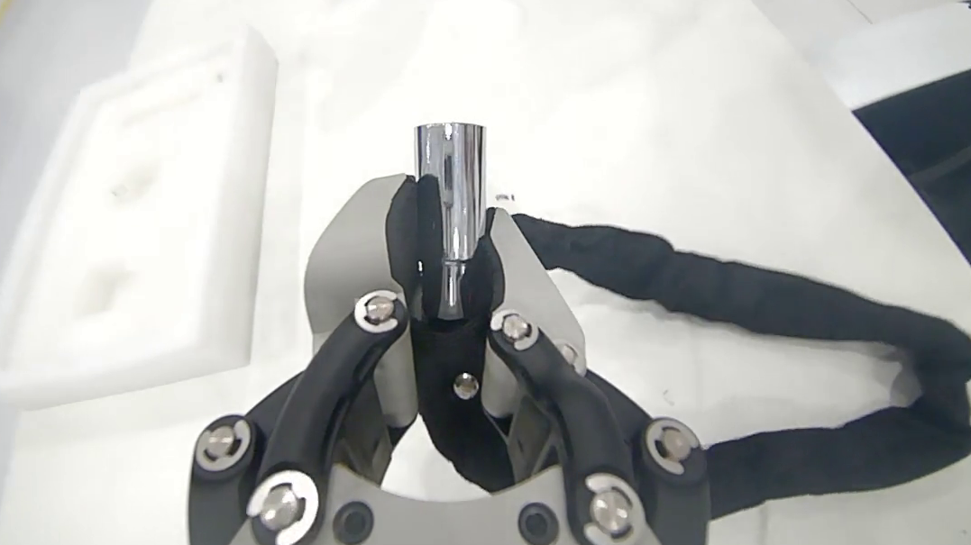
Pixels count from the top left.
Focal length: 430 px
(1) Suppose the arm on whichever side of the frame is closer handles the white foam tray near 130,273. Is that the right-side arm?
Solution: No
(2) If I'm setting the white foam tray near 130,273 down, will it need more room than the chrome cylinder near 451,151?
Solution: Yes
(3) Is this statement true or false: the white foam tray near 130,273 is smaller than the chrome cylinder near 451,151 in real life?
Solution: False
